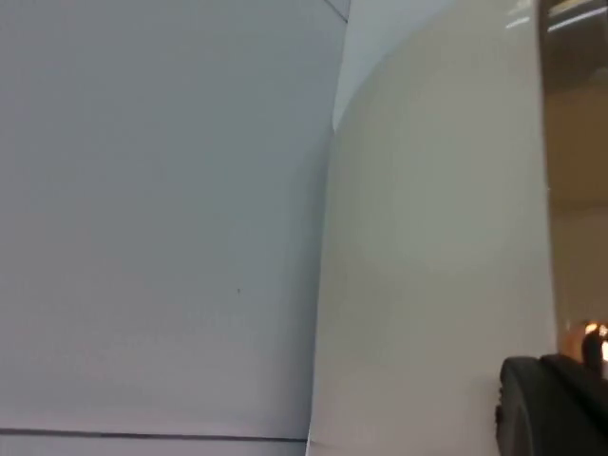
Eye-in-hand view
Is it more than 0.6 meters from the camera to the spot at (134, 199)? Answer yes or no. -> No.
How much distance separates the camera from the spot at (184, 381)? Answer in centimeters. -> Roughly 41.8 centimeters from the viewpoint.
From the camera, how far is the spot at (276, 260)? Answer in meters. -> Close to 0.508 meters.
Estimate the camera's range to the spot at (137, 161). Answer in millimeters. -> 381 millimeters, roughly.
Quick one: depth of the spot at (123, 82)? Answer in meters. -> The camera is 0.372 meters from the spot at (123, 82).
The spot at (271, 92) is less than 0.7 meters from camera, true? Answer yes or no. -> Yes.
